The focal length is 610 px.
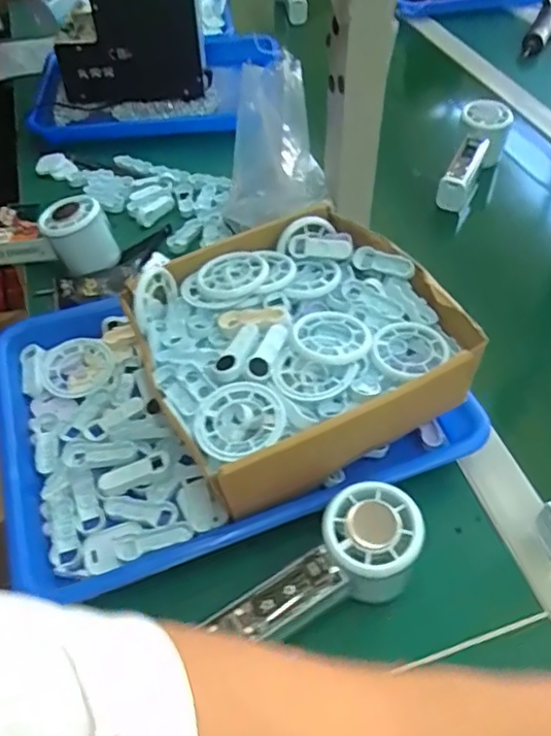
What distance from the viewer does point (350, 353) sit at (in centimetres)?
41.6

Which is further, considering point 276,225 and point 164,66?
point 164,66

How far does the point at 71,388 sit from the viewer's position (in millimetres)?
501

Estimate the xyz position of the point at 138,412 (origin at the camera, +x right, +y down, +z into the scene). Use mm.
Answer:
(-105, 34, 475)

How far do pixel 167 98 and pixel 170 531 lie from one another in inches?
23.79

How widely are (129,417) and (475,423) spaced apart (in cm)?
25.9

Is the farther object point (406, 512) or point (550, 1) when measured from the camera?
point (550, 1)

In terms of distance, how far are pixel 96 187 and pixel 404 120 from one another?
0.786 meters

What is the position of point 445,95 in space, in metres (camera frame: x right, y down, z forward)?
(0.325, -0.521, 1.141)

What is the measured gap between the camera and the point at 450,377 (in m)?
0.395

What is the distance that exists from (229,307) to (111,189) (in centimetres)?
29.8

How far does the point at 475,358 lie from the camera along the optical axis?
0.404 meters

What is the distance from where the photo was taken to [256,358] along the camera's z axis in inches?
16.40

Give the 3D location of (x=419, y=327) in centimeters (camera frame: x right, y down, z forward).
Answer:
(10.7, -3.1, 44.9)

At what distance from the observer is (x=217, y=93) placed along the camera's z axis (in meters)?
0.826

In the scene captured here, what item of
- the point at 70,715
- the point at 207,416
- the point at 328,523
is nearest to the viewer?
the point at 70,715

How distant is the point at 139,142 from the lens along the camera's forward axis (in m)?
0.741

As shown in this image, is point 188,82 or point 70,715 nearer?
point 70,715

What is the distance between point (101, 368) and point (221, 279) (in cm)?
12.7

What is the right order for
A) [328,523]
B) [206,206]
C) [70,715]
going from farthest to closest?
[206,206], [328,523], [70,715]

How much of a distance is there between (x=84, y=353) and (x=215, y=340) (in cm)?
12.9

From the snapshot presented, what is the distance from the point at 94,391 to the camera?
494 millimetres

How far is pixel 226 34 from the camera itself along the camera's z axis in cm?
88.9
